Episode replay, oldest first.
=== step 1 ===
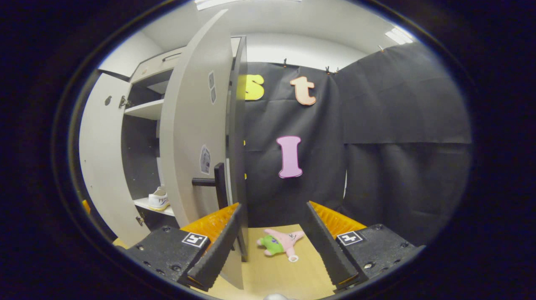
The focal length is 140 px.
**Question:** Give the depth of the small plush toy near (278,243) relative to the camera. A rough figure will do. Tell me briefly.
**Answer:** 49 cm, roughly.

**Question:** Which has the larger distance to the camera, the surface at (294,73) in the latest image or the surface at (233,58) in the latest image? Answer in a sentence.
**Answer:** It's the surface at (294,73) in the latest image.

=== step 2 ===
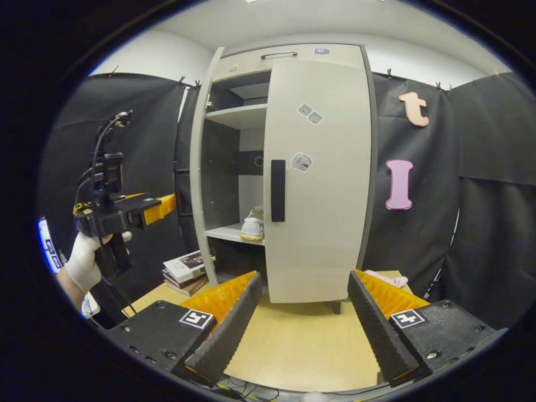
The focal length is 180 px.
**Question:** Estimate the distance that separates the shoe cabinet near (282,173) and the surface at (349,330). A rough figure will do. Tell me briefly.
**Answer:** Best guess: 60 cm.

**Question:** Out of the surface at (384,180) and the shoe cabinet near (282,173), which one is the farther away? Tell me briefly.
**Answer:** Farther: the surface at (384,180)

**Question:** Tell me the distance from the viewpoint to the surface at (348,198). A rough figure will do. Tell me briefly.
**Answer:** Looks like 39 cm.

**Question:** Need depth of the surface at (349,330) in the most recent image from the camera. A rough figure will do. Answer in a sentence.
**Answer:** That's 39 cm.

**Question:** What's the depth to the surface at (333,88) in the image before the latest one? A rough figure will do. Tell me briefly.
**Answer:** Estimated at 88 cm.

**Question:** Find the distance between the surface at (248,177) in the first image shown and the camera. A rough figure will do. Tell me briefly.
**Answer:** 90 cm from the camera.

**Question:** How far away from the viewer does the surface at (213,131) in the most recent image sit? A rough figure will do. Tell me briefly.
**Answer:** About 58 cm.

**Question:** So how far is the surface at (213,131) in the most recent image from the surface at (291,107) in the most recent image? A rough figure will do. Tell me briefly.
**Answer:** Straight line: 34 cm.

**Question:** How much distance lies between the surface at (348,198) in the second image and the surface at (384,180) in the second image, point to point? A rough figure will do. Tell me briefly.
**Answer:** 63 cm or so.

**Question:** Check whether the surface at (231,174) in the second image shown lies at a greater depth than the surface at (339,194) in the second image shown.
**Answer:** yep

